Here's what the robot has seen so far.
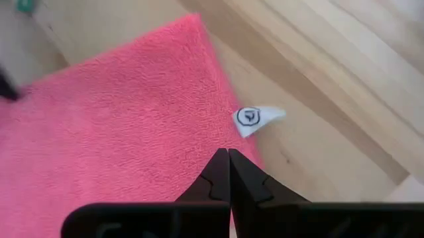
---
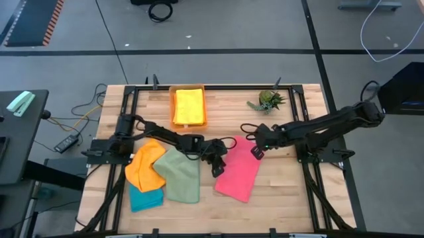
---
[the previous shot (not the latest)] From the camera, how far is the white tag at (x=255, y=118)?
17.3 centimeters
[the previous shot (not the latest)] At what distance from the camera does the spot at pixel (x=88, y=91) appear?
18.4 centimeters
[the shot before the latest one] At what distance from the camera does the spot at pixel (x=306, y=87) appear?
17.4 centimeters
